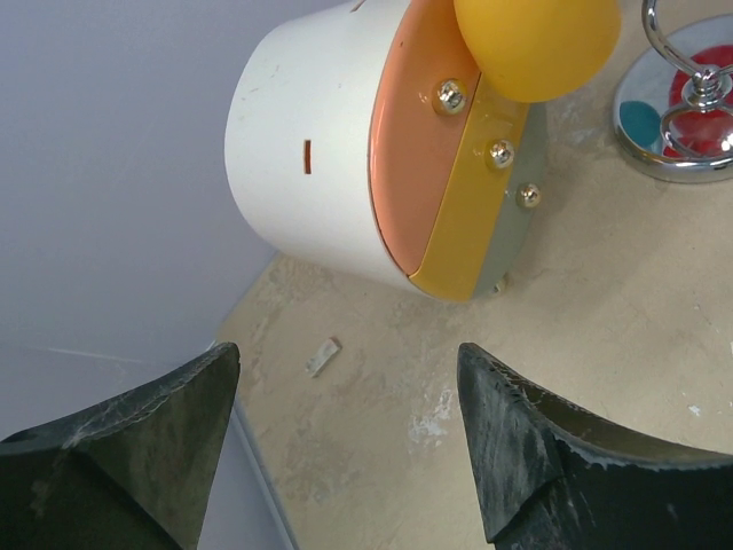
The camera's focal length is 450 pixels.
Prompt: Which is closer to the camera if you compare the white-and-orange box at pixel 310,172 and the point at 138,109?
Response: The white-and-orange box at pixel 310,172 is closer.

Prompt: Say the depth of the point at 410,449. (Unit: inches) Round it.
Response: Roughly 18 in from the viewpoint.

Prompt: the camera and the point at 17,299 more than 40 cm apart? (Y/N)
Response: Y

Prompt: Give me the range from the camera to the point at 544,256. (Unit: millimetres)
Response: It's 431 mm away.

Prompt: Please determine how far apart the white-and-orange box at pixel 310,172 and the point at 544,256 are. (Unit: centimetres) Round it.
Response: Around 25 cm.

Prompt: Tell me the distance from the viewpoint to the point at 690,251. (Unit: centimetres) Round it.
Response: Looks like 36 cm.

